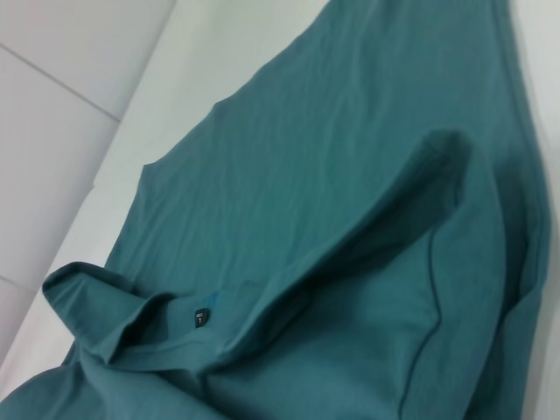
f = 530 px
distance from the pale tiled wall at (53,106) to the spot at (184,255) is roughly 69.7 centimetres
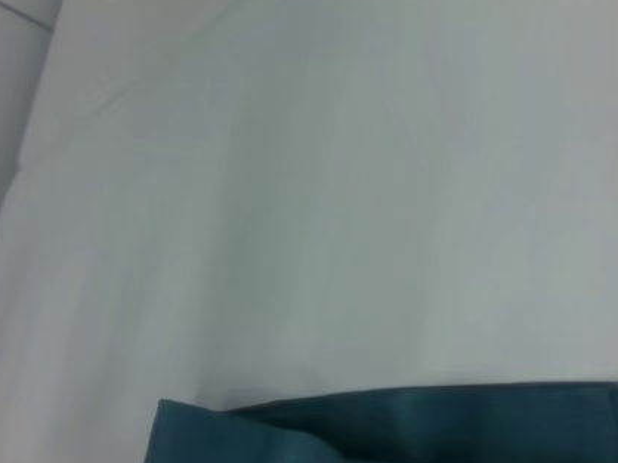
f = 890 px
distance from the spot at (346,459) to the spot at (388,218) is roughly 10.1 centimetres
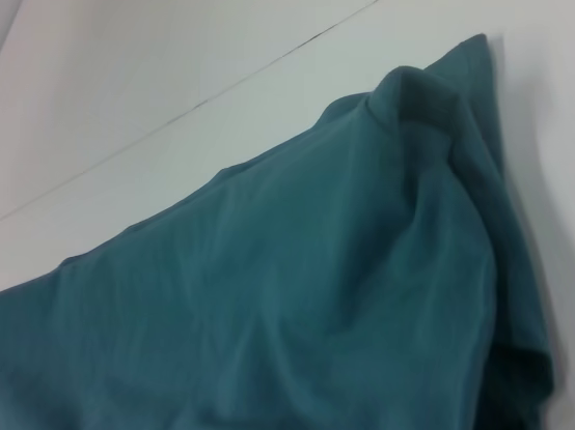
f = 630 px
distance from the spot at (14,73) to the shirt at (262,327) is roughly 76.5 centimetres
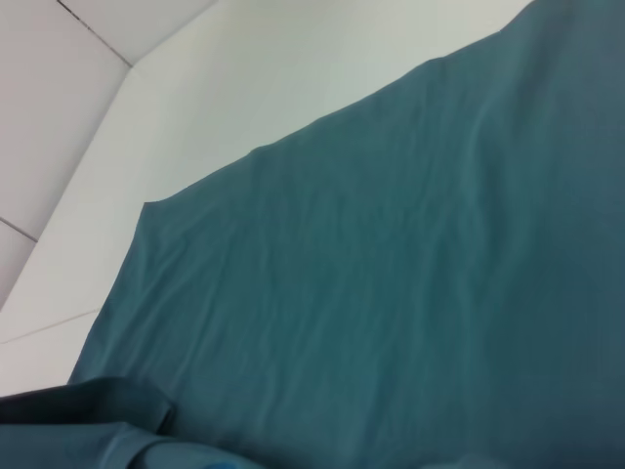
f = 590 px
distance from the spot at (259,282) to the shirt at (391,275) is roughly 12.3 centimetres
